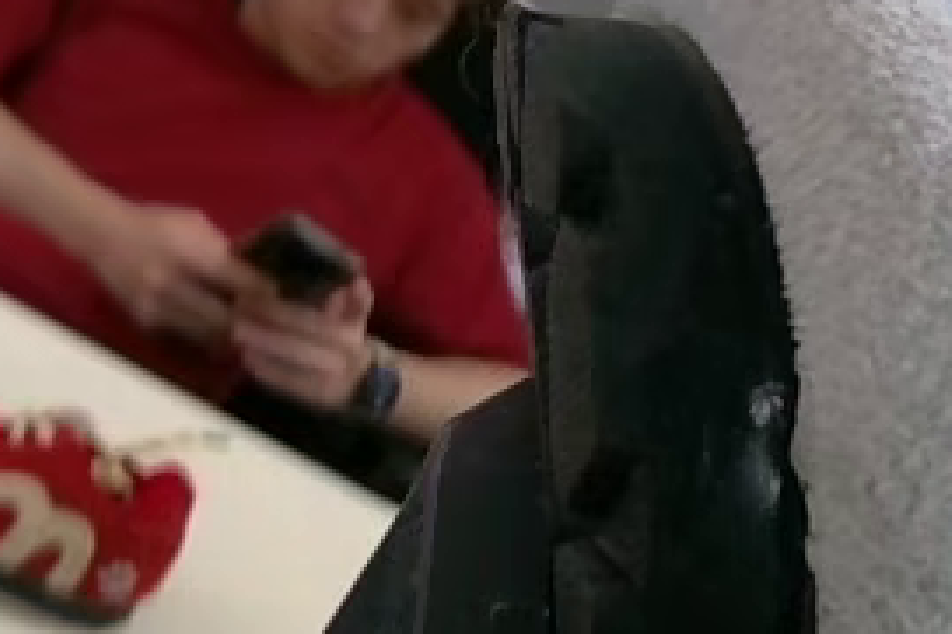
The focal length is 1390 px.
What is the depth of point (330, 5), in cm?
112.2
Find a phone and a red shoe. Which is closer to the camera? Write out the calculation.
Phone: pixel (306, 260), depth ~ 94.9 cm
Red shoe: pixel (19, 502), depth ~ 51.8 cm
Comparison: 51.8 < 94.9
Closer: red shoe
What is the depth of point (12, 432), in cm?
53.3
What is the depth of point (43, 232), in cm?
99.5
